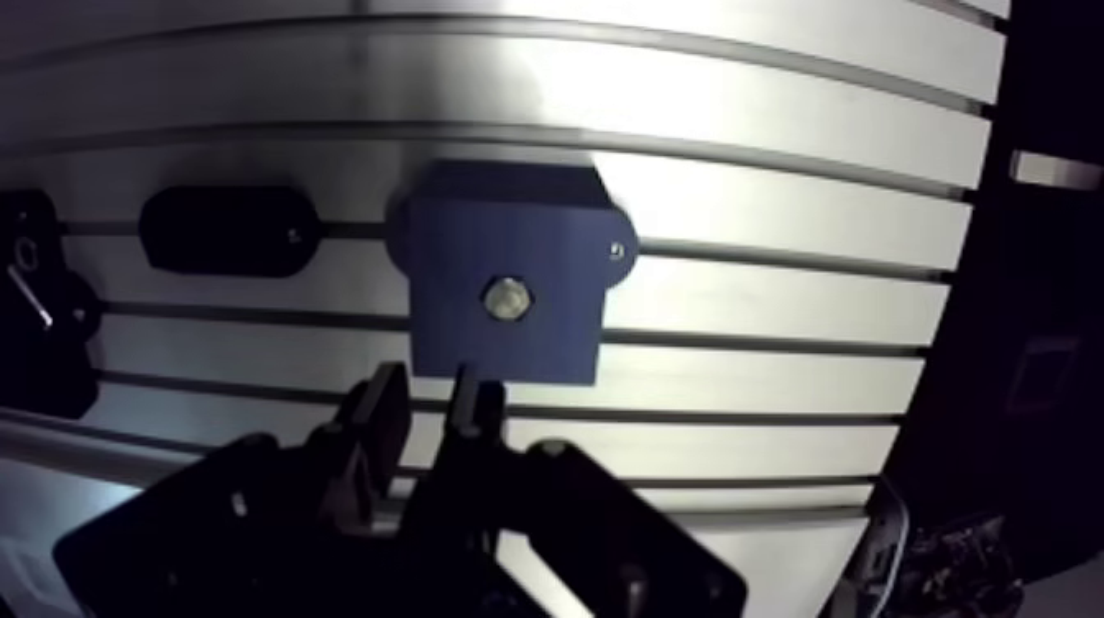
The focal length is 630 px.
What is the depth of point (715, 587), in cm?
9.0
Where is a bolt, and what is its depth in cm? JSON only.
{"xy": [508, 301], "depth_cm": 23.3}
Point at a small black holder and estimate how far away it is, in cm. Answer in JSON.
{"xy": [220, 230], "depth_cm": 27.9}
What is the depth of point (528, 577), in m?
0.395
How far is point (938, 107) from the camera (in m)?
0.265
